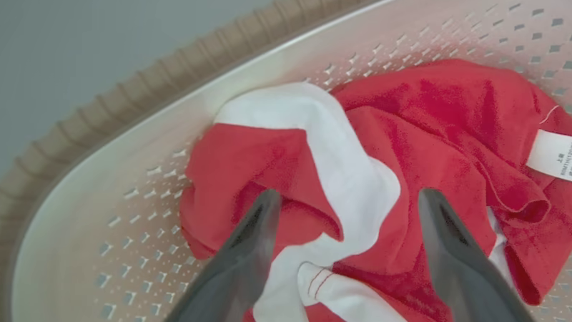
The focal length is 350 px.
Q1. distance camera the cream basket near <124, 110>
Report lengths in inches. Digits only.
A1. 4.9

Q2. Determine whether pixel <231, 51> is positioned farther from the camera than pixel <100, 317>.
A2. no

Q3. how far behind pixel <260, 91>, depth-wise, is pixel <496, 200>? Report lengths in inches. Digits only.
A3. 1.1

Q4. Out of pixel <26, 136> and the clothing near <430, 131>, which one is the farther away?
A4. pixel <26, 136>

Q5. How far away from the viewer does pixel <240, 136> sit? Report lengths in inches. Digits only.
A5. 5.5

Q6. Along the viewing direction, how far away is pixel <227, 152>? Report lengths in inches. Digits only.
A6. 5.6

Q7. How far is pixel <240, 136> located from the clothing near <430, 131>? Report lengths in inches. Digits only.
A7. 3.7

Q8. Straight-line distance, the cream basket near <124, 110> to pixel <260, 91>? Report lengths in inches. Digits only.
A8. 1.8

